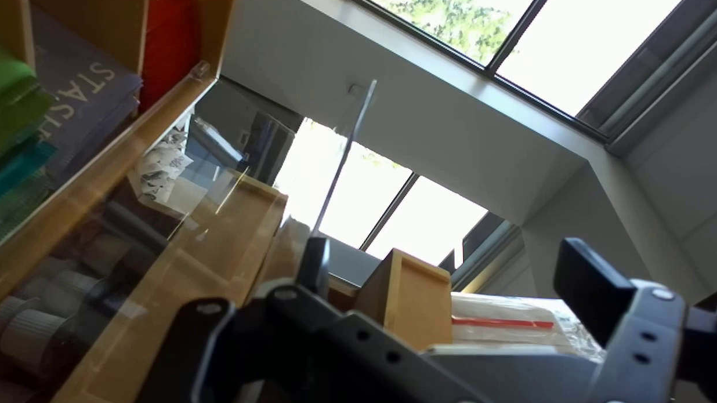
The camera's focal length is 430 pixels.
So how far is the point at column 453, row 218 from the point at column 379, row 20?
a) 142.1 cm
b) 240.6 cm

a

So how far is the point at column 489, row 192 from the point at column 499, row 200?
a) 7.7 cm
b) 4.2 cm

a

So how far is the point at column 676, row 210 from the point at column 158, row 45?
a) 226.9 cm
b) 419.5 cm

a

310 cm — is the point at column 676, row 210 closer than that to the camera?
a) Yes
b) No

a

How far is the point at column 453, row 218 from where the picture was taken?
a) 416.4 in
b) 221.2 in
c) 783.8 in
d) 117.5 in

d

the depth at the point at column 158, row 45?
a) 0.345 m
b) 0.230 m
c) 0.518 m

b

